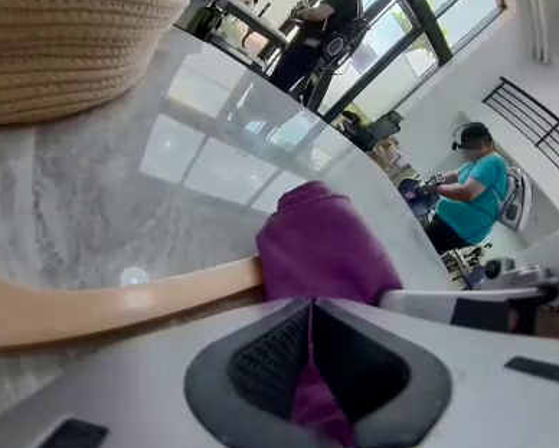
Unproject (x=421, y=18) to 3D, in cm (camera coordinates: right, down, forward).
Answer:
(215.0, -317.4, 204.9)

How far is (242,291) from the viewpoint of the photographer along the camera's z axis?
0.134 m

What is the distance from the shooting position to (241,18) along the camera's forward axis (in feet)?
4.622

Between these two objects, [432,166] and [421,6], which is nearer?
[421,6]

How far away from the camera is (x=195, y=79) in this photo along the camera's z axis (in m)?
0.245

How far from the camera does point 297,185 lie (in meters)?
0.264

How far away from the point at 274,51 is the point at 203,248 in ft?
10.355

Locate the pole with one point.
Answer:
(64, 304)

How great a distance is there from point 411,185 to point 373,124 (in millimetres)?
1805

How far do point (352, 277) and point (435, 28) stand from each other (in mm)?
4501

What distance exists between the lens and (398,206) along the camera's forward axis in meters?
0.575

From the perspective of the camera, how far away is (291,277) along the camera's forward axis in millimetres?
137

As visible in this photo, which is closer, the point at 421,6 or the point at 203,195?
the point at 203,195

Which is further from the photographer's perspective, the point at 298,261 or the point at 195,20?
the point at 195,20

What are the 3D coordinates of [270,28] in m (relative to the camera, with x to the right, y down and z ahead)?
(-0.134, -1.752, 1.511)

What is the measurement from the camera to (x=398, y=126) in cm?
283.1

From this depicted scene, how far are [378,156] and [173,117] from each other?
3934 mm

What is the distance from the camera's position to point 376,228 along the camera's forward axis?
36.5cm

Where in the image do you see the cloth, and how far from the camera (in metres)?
(322, 248), 0.138 metres
